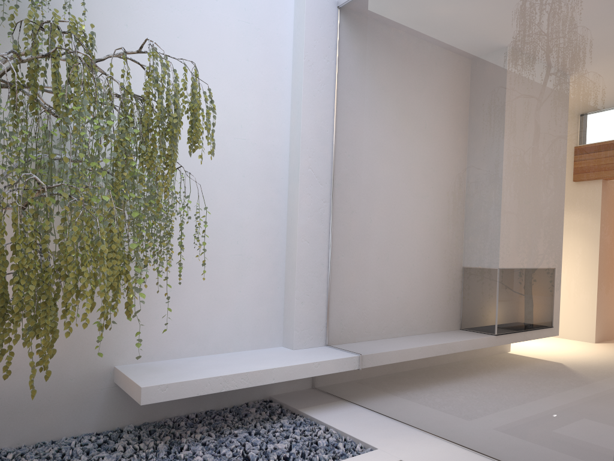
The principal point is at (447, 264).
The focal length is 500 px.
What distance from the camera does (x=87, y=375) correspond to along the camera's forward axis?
3206mm

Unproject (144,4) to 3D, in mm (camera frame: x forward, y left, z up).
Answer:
(3341, 2049, 1722)

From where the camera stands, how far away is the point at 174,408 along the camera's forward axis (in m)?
3.56

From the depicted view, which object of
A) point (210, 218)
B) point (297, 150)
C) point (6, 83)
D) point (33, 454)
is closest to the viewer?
point (6, 83)

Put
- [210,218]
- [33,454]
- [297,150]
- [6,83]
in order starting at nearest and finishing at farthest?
[6,83], [33,454], [210,218], [297,150]

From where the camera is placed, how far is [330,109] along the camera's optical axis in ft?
13.5

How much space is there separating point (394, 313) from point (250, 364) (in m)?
1.03

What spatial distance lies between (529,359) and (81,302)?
2800 millimetres

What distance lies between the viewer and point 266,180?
13.0ft

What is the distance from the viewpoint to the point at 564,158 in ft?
8.40

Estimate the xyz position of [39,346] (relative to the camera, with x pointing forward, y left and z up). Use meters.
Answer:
(1.86, 1.51, -0.30)

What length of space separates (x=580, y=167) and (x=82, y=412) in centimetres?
334

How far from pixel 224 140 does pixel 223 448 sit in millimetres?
2173

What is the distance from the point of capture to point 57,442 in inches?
121

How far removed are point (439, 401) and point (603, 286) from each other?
1.35m

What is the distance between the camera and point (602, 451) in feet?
7.81

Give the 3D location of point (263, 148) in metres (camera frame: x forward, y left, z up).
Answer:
(3.94, 1.47, 0.91)

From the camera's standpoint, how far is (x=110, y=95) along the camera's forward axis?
2367 mm

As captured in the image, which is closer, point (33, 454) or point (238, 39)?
point (33, 454)

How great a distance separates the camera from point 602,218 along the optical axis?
2.40m

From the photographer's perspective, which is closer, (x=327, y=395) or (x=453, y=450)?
(x=453, y=450)

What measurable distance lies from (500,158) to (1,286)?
2.25 metres

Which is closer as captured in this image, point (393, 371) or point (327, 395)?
point (393, 371)
